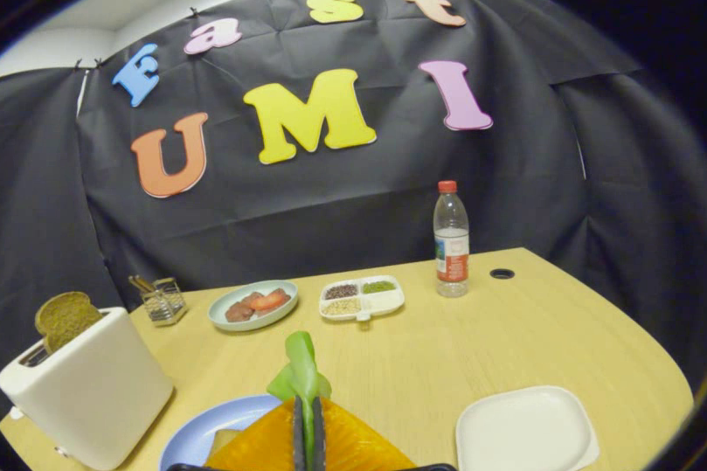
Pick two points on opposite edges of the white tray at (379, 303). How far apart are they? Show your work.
Actual size ≈ 16.3 cm
Opposite edges: (319, 305), (403, 293)
Size in pixels = √((403 − 319)² + (305 − 293)²) = 85 px
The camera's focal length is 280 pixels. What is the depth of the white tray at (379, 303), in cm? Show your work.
Distance from the camera = focal length × actual size / size in pixels = 280 × 16.3 / 85 = 53.7 cm
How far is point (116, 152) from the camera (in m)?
0.754
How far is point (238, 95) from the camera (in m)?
0.696
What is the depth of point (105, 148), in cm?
73.0
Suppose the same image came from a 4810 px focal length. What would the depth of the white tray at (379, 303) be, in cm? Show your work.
Distance from the camera = focal length × actual size / size in pixels = 4810 × 16.3 / 85 = 922.4 cm
